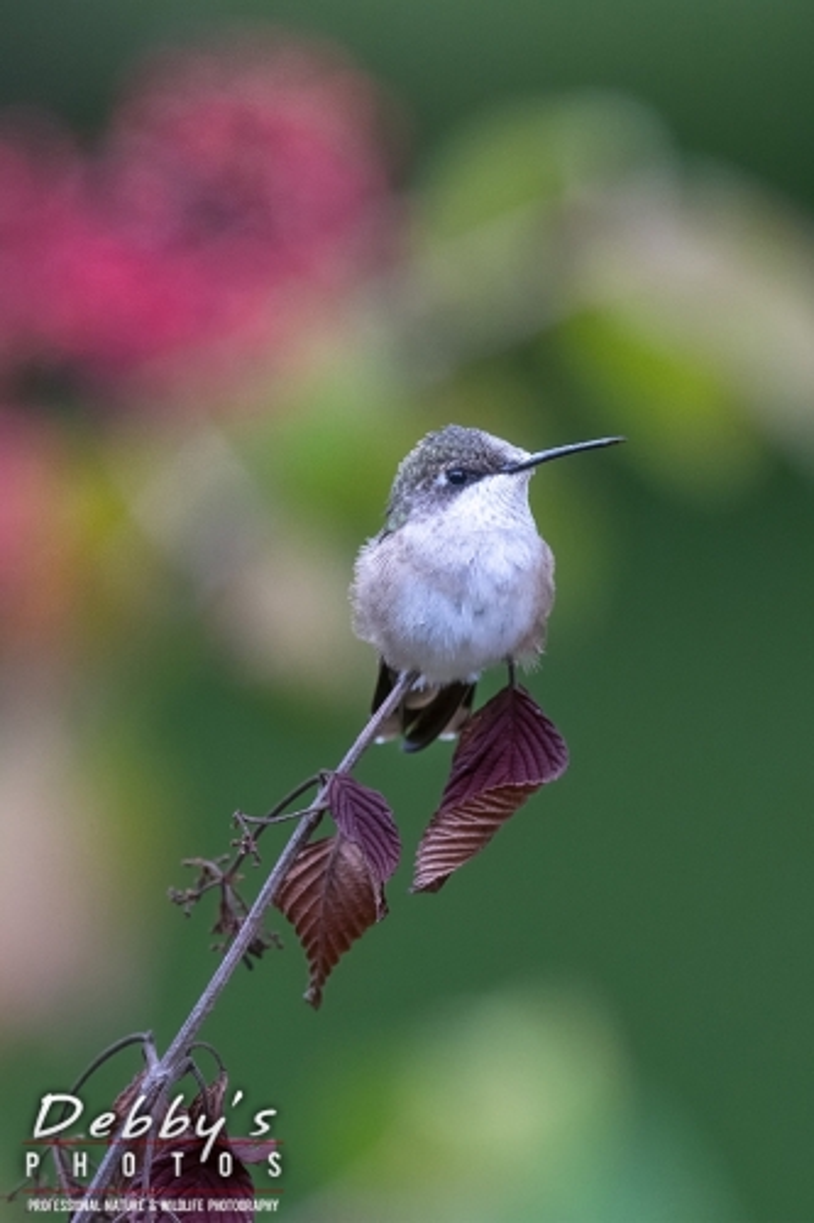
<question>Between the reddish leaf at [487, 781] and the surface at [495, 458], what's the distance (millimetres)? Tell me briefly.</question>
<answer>Looks like 111 millimeters.</answer>
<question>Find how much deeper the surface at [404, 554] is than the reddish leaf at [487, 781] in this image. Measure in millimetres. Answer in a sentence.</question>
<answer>I'd say 89 millimeters.</answer>
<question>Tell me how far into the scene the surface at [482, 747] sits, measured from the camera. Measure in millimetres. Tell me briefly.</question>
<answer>Around 431 millimeters.</answer>
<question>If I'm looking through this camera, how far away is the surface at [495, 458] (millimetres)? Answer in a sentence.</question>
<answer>It's 524 millimeters away.</answer>
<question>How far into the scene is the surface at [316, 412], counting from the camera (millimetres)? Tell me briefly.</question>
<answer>Estimated at 636 millimeters.</answer>
